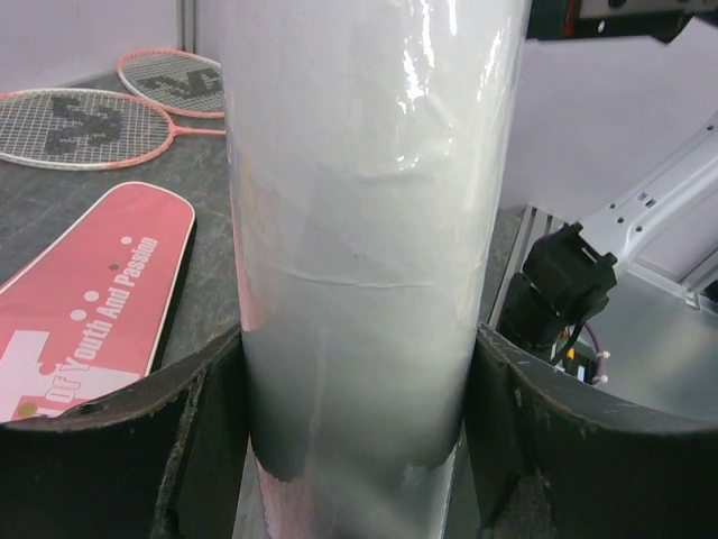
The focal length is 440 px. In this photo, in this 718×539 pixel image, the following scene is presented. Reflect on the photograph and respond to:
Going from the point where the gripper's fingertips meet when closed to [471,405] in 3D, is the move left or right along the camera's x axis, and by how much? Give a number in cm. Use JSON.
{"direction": "right", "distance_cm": 3.1}

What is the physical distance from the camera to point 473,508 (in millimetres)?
387

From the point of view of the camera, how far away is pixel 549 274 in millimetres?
462

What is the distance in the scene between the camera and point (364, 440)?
10.3 centimetres

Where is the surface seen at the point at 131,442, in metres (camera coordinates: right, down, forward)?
(-0.035, 0.025, 0.065)

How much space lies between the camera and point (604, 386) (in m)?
0.531

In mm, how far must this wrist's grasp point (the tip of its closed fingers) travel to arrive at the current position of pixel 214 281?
371

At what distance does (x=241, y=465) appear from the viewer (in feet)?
0.395

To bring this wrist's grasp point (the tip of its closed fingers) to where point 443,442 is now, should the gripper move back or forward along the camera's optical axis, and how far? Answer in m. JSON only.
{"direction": "back", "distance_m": 0.035}

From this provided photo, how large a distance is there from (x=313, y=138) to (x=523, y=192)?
77.1cm

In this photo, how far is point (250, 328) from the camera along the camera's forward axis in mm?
105

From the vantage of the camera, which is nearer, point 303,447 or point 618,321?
point 303,447

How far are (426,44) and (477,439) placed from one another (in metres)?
0.099

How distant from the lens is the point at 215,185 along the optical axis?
1.938ft

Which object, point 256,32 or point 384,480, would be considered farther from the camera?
point 384,480

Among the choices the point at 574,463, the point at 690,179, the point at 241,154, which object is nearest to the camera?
the point at 574,463

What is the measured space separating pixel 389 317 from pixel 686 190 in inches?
18.00

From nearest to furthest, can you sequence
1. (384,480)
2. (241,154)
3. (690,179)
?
1. (241,154)
2. (384,480)
3. (690,179)

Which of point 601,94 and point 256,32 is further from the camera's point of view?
point 601,94

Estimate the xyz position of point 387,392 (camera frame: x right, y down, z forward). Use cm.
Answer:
(0.5, 2.7, 9.7)

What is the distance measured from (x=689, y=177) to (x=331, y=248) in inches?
18.44

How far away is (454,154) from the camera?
8.2 cm

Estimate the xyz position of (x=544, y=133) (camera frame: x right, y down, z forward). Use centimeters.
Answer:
(29.1, -22.5, 71.3)

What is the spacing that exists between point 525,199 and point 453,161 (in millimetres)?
764

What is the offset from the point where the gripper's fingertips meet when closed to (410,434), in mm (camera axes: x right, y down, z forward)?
(12, 20, -45)

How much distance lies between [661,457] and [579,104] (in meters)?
0.745

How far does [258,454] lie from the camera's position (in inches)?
4.91
